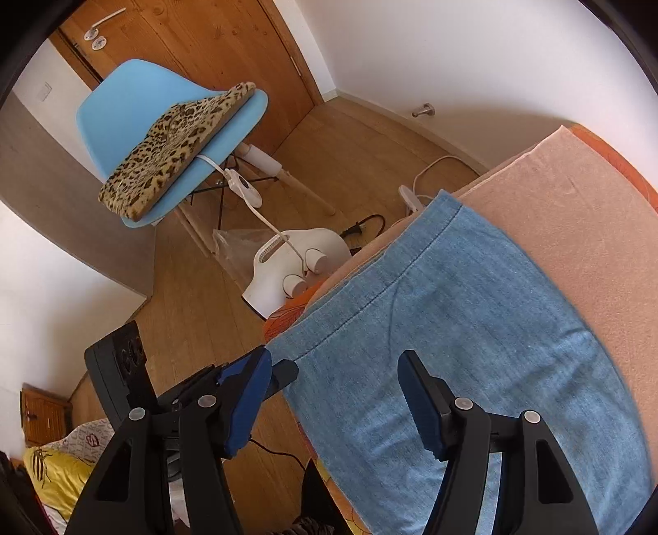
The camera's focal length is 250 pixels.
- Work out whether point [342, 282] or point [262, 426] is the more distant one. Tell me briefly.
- Ranking point [342, 282] and point [262, 426] by depth, the farther comes out as point [262, 426].
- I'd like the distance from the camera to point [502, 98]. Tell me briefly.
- From the lens, point [502, 98] is about 364 mm away.
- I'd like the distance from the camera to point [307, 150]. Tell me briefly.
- Looking through the camera, point [307, 150] is about 968 mm away.
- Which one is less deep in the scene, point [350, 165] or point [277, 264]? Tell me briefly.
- Looking at point [350, 165] and point [277, 264], the camera sits closer to point [277, 264].
